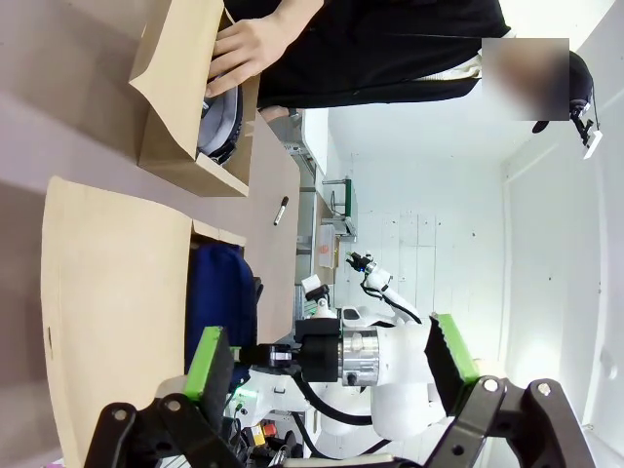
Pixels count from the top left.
Which one is farther, camera-wise: the point at (67, 433) or the point at (512, 349)?
I'd go with the point at (512, 349).

Judge whether the point at (375, 178) lies more than 2 m away from the camera.
Yes.

Which has the larger distance to the camera, the point at (541, 180) or the point at (150, 353)?
The point at (541, 180) is more distant.

How far from the camera would you say the point at (497, 279) is?
About 3.20 m.

Measure the point at (150, 353) to the point at (512, 349), straight line.
Close to 3.50 m.

Judging from the image, how far is the point at (541, 180) from the point at (497, 279)?
The distance is about 1.08 m.

